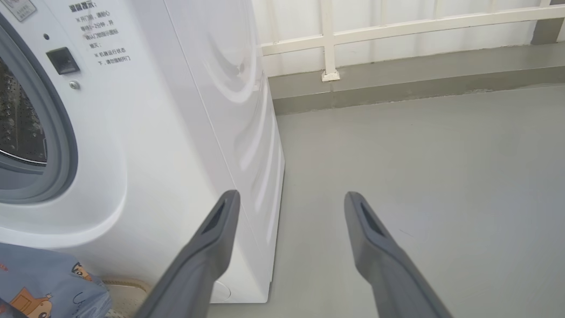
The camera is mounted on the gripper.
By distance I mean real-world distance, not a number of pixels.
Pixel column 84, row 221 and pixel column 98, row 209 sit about 4.8 centimetres from each other.
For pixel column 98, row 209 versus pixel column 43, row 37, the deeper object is pixel column 98, row 209.
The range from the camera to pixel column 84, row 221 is 37.1 centimetres.
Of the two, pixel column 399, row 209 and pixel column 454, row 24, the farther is pixel column 454, row 24.
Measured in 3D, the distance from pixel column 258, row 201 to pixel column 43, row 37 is 34.7 centimetres.
